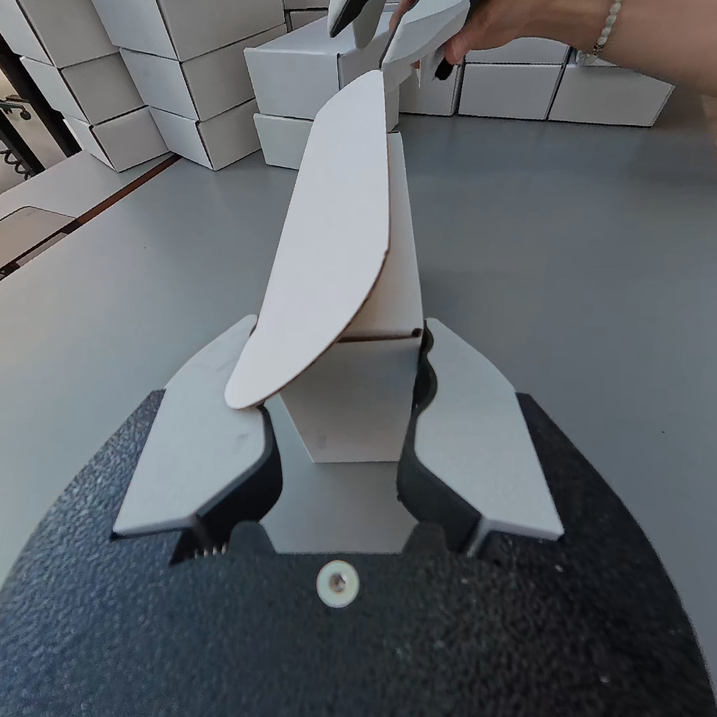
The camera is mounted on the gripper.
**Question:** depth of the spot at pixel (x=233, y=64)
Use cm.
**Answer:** roughly 35.3 cm

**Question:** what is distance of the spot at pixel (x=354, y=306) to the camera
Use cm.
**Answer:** roughly 7.7 cm

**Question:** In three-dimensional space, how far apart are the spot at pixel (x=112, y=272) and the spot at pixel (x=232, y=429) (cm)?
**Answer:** roughly 31.2 cm

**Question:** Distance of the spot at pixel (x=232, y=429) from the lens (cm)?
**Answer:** roughly 7.7 cm

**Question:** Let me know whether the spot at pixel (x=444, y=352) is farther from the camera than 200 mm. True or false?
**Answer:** false

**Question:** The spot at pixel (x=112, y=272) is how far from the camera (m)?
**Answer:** roughly 0.299 m

